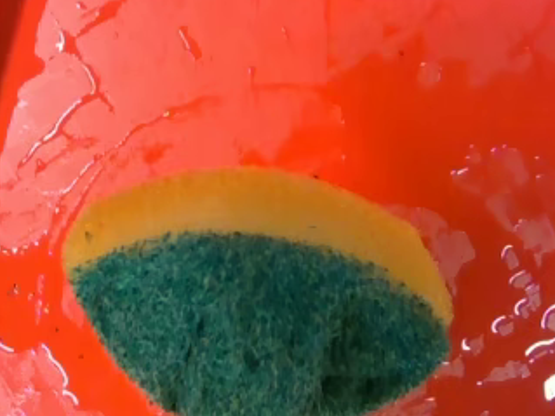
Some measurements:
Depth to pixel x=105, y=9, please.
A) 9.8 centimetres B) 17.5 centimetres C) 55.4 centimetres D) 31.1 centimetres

B

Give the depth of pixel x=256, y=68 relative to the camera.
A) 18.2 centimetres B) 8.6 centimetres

A

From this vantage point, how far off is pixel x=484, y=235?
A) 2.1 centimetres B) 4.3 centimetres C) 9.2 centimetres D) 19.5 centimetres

D

